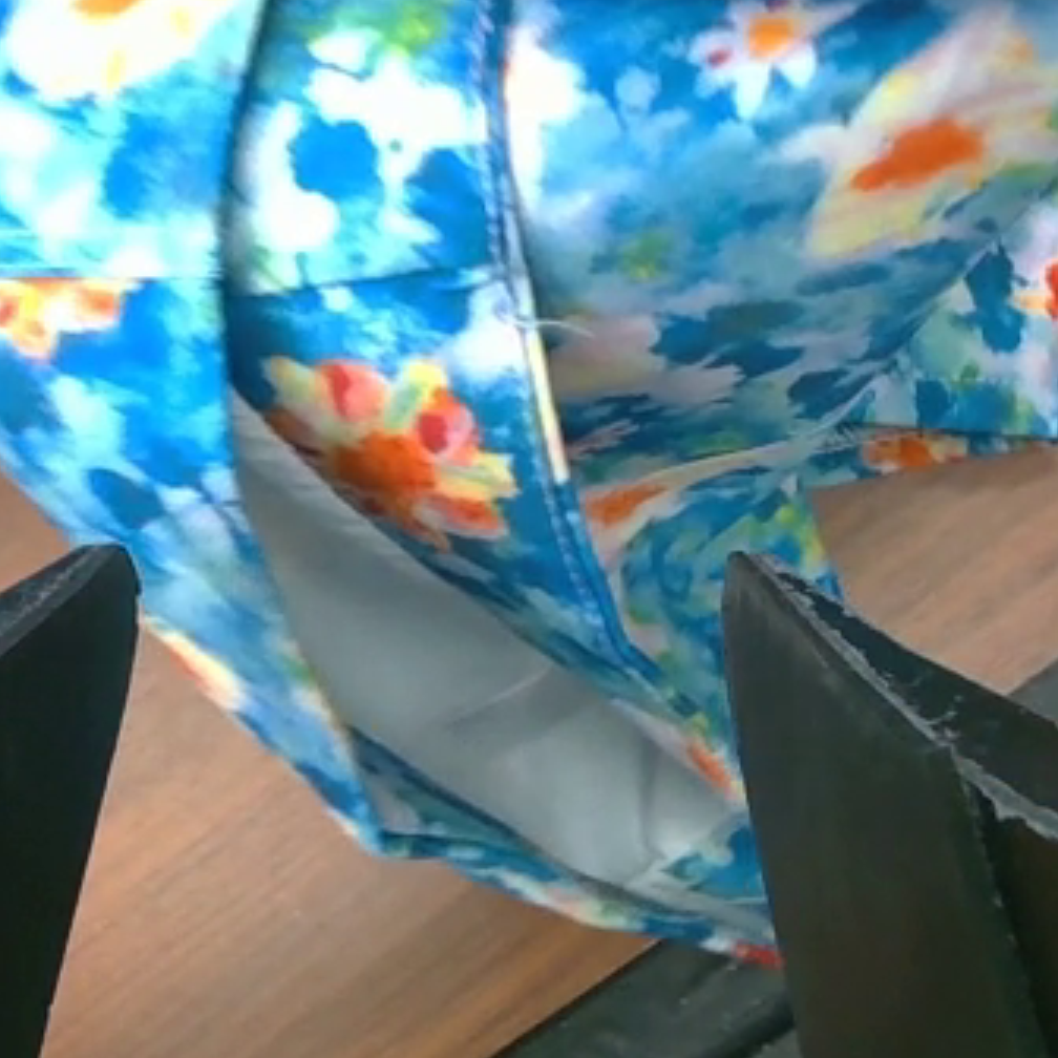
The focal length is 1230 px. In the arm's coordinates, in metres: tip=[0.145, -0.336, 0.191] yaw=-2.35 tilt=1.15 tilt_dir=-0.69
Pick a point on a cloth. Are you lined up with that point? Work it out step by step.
Cloth: pixel (398, 275)
Spot straight below the gripper: (489, 625)
Offset right in the picture ≈ -0.003 m
Offset up in the picture ≈ 0.040 m
Picture right, in the arm's axes = (cos(yaw), sin(yaw)) = (cos(-2.35), sin(-2.35)) = (-0.703, -0.711)
Picture up, in the arm's axes = (-sin(yaw), cos(yaw)) = (0.711, -0.703)
Move = offset right × picture right + offset up × picture up = -0.003 × (-0.703, -0.711) + 0.040 × (0.711, -0.703) = (0.031, -0.026) m
Goal = tip + move = (0.145, -0.336) + (0.031, -0.026) = (0.176, -0.362) m
Distance to move = √(0.031² + (-0.026)²) = 0.040 m
Lined up (within 0.02 m)? 0.040 ≥ 0.02, so no
